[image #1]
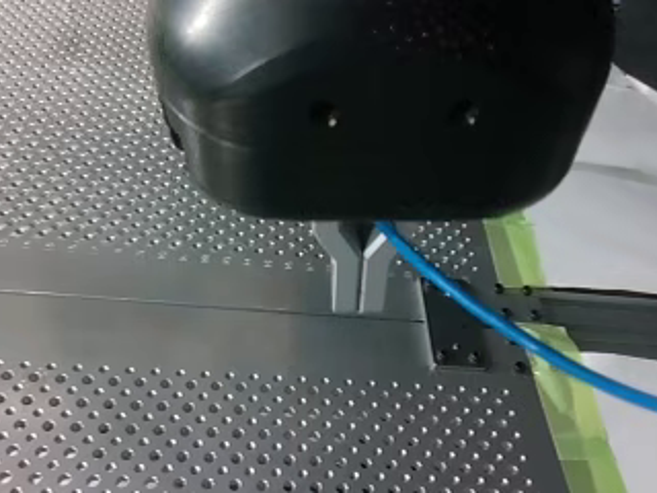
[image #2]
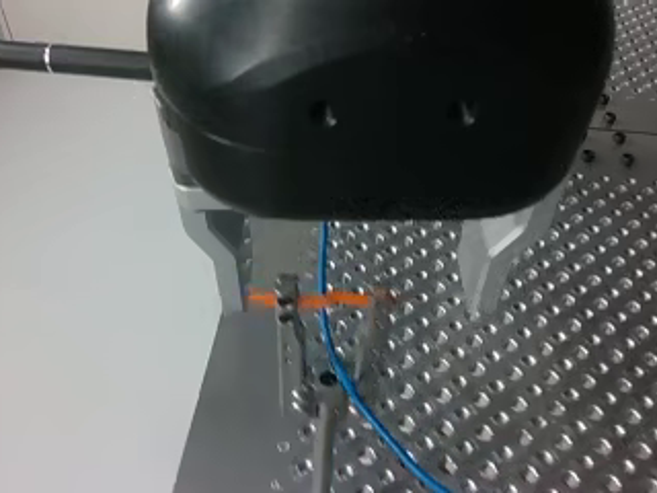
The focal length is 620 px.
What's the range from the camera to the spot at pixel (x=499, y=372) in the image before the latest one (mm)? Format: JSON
{"value_mm": 562}
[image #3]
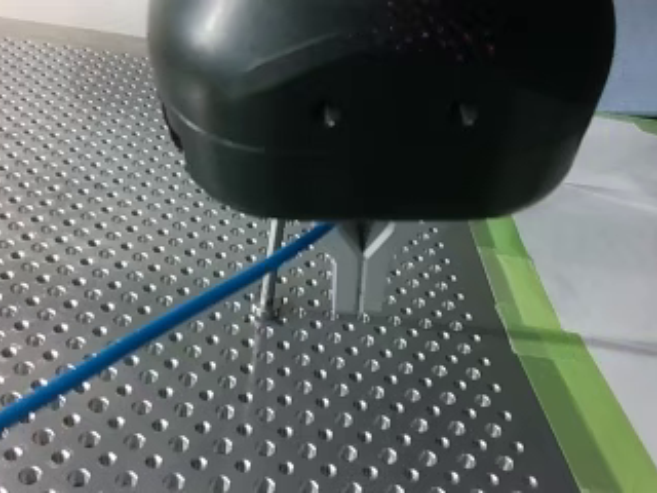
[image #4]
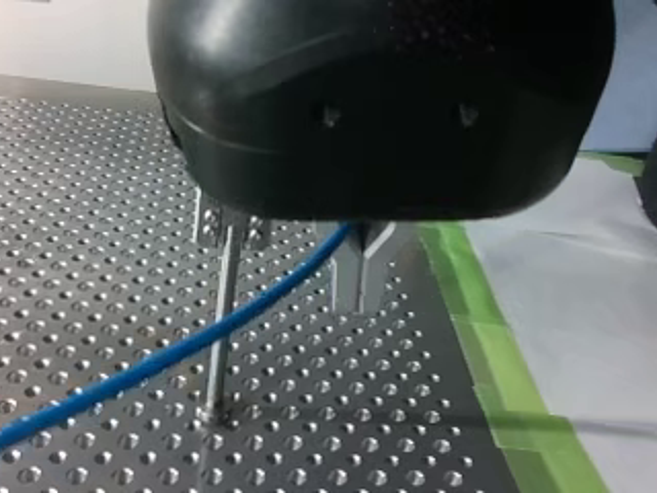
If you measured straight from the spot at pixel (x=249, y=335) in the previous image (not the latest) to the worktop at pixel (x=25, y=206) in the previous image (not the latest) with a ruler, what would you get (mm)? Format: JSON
{"value_mm": 187}
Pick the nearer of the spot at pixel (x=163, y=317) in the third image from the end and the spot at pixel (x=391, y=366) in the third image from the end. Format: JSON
{"value": "spot at pixel (x=391, y=366) in the third image from the end"}
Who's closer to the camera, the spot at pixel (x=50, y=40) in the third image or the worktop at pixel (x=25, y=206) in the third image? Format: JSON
{"value": "worktop at pixel (x=25, y=206) in the third image"}
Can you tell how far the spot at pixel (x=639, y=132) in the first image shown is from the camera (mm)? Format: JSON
{"value_mm": 879}
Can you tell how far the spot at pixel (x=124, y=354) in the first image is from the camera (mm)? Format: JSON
{"value_mm": 506}
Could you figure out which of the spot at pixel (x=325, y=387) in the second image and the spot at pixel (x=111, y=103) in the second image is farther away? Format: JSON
{"value": "spot at pixel (x=111, y=103) in the second image"}
